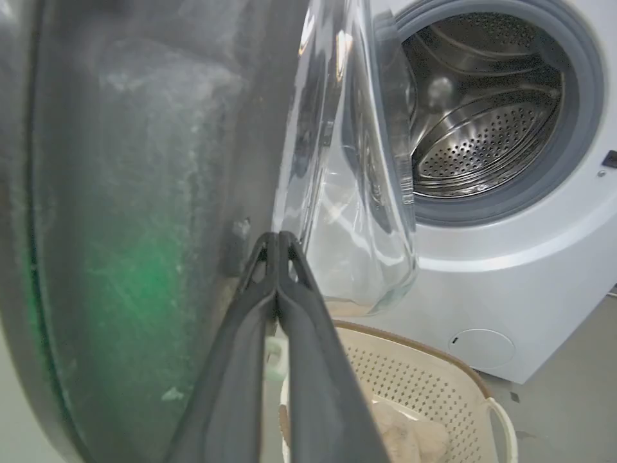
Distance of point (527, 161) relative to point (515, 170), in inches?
That's roughly 0.8 in.
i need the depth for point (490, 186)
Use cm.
51.6 cm, roughly.
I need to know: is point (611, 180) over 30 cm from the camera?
Yes
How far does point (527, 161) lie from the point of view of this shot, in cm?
Estimated at 48.3 cm.
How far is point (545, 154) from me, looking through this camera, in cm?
46.5 cm, roughly.
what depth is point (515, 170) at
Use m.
It's about 0.494 m away.
